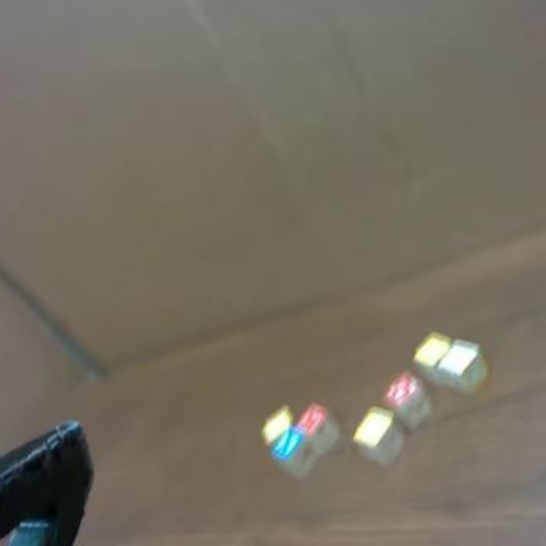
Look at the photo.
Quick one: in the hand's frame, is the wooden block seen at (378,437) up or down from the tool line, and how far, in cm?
The gripper should go 25.0 cm down.
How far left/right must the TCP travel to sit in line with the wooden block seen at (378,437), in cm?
Looks like 4.7 cm to the right.
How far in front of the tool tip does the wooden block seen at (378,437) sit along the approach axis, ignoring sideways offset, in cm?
Approx. 27.0 cm.
